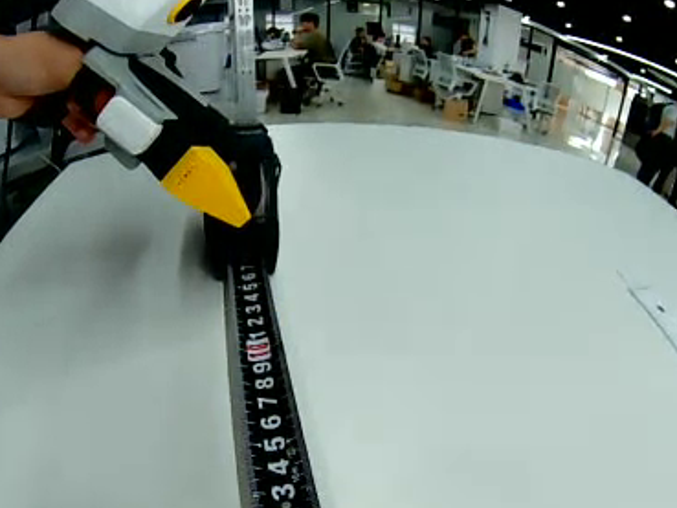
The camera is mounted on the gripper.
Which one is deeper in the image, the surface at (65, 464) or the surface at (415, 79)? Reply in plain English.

Given the surface at (415, 79) and the surface at (65, 464), the farther one from the lens is the surface at (415, 79).

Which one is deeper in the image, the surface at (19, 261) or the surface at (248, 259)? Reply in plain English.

Given the surface at (248, 259) and the surface at (19, 261), the farther one from the lens is the surface at (19, 261).

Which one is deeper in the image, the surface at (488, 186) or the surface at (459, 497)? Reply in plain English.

Given the surface at (459, 497) and the surface at (488, 186), the farther one from the lens is the surface at (488, 186).

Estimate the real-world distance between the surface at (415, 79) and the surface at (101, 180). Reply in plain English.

The real-world distance between the surface at (415, 79) and the surface at (101, 180) is approximately 489.3 centimetres.

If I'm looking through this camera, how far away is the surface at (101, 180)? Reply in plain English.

The photo places the surface at (101, 180) at a depth of 39.7 centimetres.

